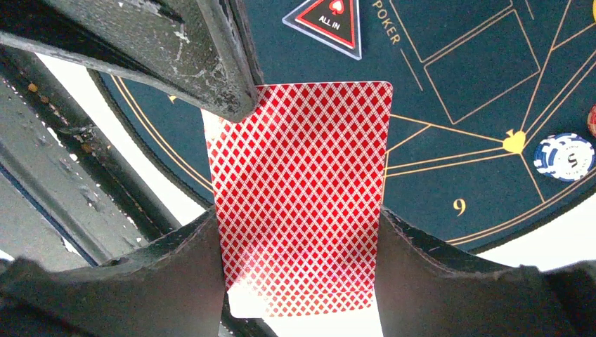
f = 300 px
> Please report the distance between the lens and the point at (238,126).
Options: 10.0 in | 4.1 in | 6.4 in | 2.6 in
4.1 in
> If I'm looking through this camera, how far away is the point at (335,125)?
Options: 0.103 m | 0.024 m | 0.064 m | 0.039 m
0.103 m
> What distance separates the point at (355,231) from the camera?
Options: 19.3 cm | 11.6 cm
11.6 cm
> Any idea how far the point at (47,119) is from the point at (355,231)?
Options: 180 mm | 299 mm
299 mm
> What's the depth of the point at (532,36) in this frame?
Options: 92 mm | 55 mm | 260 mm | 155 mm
260 mm
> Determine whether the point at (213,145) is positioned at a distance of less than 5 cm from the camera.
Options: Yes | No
No
